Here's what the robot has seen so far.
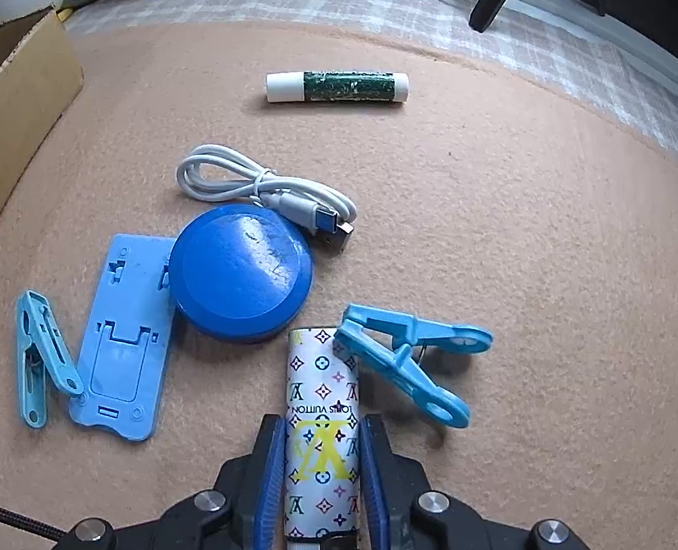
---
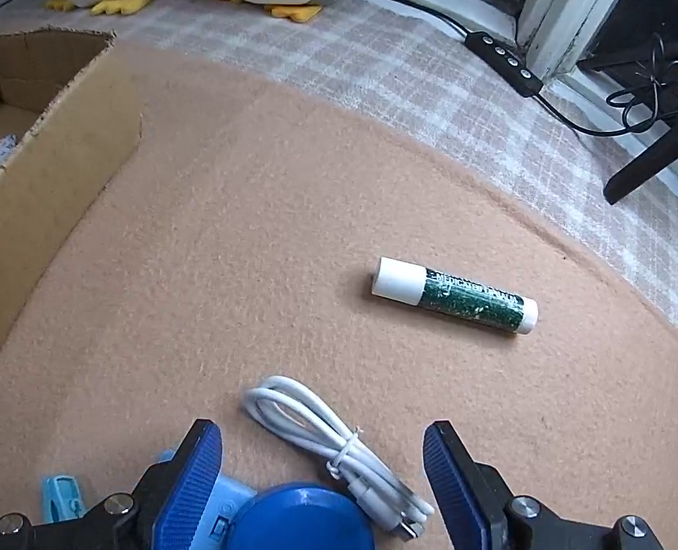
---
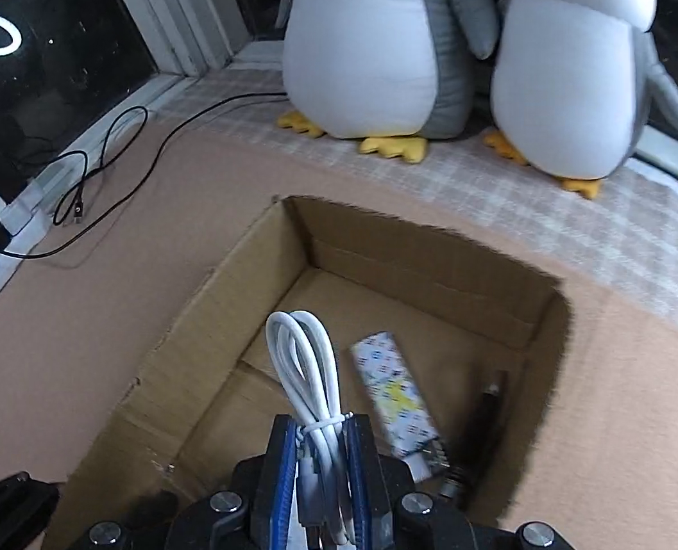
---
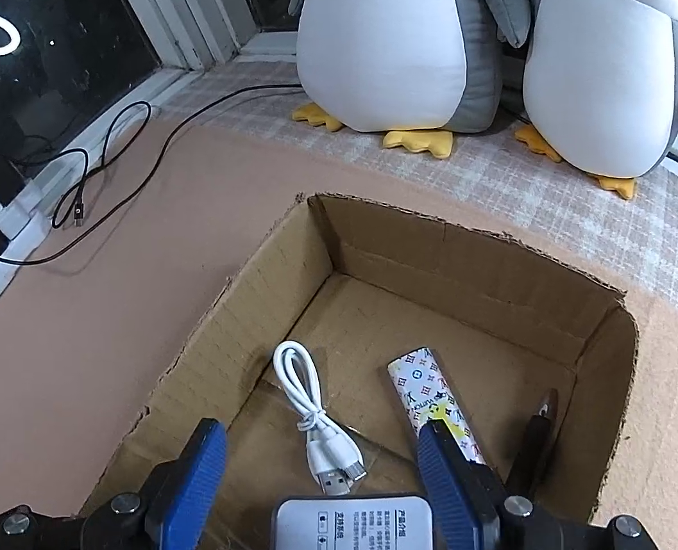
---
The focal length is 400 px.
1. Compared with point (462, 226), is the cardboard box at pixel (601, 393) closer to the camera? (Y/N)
Y
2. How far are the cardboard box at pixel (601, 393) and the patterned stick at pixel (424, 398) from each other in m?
distance from the cardboard box at pixel (601, 393) to the patterned stick at pixel (424, 398) is roughly 0.081 meters
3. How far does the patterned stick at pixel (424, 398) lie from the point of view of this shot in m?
From the viewpoint of this photo, the patterned stick at pixel (424, 398) is 0.173 meters away.
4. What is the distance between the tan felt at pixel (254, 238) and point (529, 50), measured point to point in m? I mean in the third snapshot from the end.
Taking depth into account, the tan felt at pixel (254, 238) and point (529, 50) are 0.267 meters apart.
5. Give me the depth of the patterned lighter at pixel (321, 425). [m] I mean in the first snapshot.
The patterned lighter at pixel (321, 425) lies at roughly 0.112 meters from the camera.
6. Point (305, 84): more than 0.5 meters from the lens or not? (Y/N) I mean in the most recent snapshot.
N
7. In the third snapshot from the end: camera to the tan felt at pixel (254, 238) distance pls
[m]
As far as I can tell, the tan felt at pixel (254, 238) is 0.165 meters from the camera.
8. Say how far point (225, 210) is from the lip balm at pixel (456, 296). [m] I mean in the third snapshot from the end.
Measured point to point, point (225, 210) and the lip balm at pixel (456, 296) are 0.104 meters apart.
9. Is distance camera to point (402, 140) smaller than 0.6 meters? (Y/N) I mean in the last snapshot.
Y
